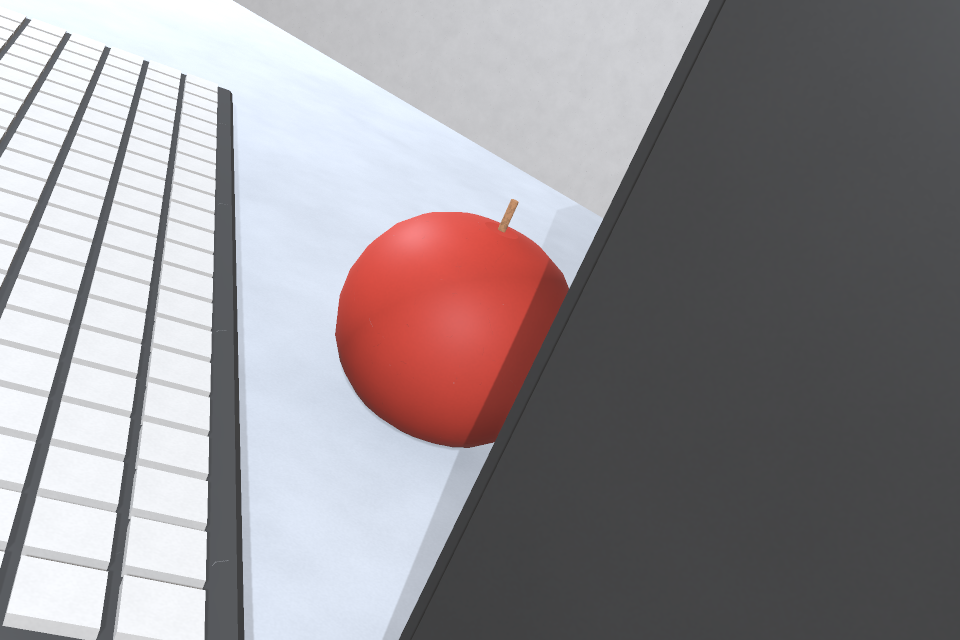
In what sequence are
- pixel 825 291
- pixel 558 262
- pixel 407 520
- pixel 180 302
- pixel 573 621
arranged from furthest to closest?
pixel 558 262, pixel 180 302, pixel 407 520, pixel 573 621, pixel 825 291

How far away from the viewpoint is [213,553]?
233mm

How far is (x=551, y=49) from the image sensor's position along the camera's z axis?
3.719 m

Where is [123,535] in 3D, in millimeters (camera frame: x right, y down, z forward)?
(-74, 45, 226)

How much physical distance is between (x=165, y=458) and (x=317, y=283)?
0.599ft

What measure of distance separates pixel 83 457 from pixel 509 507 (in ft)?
0.394

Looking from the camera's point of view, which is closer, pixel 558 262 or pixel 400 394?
pixel 400 394

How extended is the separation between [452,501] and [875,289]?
0.666 feet

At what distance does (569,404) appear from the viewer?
15.4 cm

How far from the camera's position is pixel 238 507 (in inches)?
9.96

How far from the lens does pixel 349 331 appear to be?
1.066 feet

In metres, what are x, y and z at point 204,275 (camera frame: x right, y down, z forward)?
(-0.089, -0.014, 0.352)

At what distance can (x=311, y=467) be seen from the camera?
0.307m

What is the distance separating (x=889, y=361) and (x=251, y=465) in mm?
198

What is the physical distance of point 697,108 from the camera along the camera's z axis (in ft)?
0.459

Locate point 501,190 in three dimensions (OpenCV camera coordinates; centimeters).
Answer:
(1.3, -8.1, 68.5)

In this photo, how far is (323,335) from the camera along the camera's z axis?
388 millimetres

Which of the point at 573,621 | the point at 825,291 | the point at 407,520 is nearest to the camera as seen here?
the point at 825,291

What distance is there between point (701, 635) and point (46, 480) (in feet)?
0.467

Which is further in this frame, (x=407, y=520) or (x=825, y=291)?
(x=407, y=520)

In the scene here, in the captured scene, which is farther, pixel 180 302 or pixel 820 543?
pixel 180 302

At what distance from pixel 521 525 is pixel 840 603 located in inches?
1.78

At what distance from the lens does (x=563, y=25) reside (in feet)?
12.098
